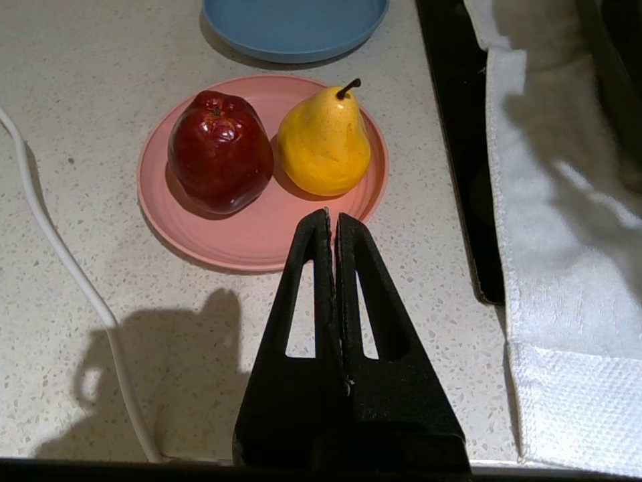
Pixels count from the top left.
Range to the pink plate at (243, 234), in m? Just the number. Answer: 0.329
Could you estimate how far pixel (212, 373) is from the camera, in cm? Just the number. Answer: 27.8
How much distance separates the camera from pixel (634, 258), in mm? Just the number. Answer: 317
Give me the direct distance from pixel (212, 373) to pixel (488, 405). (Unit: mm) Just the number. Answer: 173
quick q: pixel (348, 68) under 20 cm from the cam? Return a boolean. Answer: false
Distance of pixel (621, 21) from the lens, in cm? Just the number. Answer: 34.2
